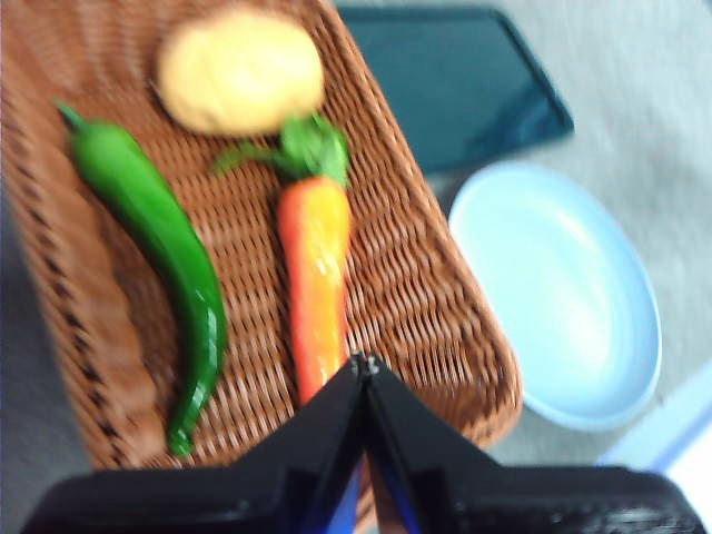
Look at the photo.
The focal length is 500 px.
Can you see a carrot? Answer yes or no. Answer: Yes
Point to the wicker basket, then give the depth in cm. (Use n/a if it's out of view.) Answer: (445, 279), 28.3 centimetres
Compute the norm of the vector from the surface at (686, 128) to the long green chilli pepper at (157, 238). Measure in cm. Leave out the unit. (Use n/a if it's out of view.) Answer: 63.5
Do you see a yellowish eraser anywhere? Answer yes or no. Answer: No
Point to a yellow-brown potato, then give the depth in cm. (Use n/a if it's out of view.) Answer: (239, 72), 26.0 centimetres
